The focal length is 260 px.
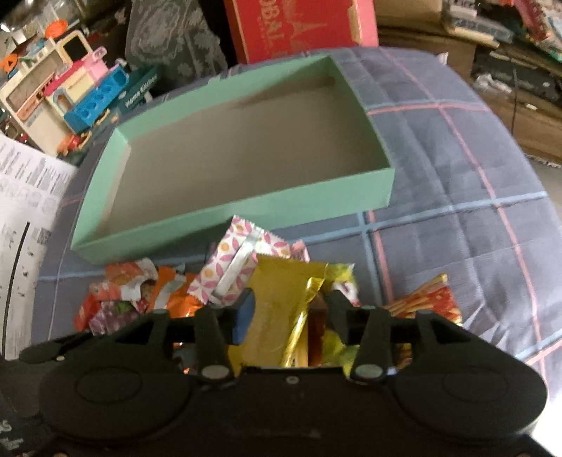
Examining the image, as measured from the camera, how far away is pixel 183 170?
332mm

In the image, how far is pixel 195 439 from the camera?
0.034 m

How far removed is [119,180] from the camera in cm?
36.6

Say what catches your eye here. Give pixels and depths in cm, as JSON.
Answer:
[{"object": "gold packet", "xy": [281, 302], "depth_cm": 17.9}, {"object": "checked blue cloth", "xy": [456, 197], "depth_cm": 23.7}]

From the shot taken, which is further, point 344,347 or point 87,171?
point 87,171

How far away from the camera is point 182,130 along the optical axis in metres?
0.381

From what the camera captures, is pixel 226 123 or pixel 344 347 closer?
pixel 344 347

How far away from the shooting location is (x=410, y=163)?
26.6 cm

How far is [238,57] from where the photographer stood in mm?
547

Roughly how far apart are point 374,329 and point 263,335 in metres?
0.113

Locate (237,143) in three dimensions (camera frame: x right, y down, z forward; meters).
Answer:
(-0.073, -0.119, 0.334)

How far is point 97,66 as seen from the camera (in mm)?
631

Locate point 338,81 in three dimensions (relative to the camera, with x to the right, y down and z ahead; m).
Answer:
(0.066, -0.210, 0.316)

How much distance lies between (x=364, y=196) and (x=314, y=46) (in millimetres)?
472

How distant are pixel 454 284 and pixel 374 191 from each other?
0.113m

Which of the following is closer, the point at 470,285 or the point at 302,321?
the point at 302,321

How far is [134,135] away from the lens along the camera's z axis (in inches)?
14.95

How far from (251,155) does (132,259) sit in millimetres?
202
